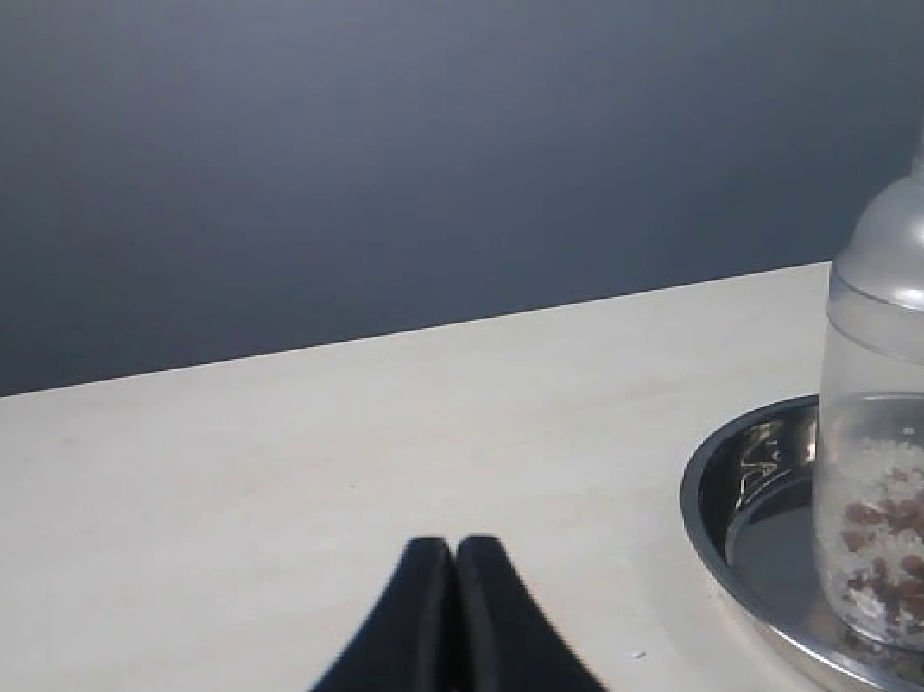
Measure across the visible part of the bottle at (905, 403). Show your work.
Actual size ≈ 19.1 cm
Edge pixels: (905, 178), (905, 647)
Apparent size = 647 - 178 = 469 px
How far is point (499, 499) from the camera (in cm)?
48.8
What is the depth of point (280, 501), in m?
0.509
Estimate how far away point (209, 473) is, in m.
0.545
